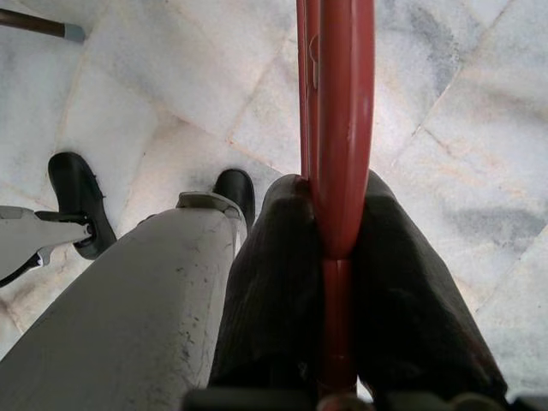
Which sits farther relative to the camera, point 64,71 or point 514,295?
point 514,295

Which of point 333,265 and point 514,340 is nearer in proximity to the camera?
point 333,265

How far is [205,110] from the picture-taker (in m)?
0.60

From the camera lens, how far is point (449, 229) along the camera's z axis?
0.66 meters

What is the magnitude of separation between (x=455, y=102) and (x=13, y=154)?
0.79m

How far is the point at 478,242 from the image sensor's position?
0.67 m

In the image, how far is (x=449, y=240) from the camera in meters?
0.67

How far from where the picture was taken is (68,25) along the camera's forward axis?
564 mm

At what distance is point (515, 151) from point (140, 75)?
0.70m

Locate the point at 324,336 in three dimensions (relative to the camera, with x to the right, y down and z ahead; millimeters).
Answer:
(9, 25, 64)

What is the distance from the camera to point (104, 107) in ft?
1.95

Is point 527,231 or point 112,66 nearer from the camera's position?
point 112,66

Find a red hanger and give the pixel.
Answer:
[342,129]

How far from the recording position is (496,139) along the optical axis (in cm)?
64.7

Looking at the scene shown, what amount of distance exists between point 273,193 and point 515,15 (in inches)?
29.68

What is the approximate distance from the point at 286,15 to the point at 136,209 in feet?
1.40

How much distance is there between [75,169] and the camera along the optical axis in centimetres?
60.2

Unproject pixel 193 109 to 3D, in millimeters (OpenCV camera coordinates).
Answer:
(-141, -161, 601)
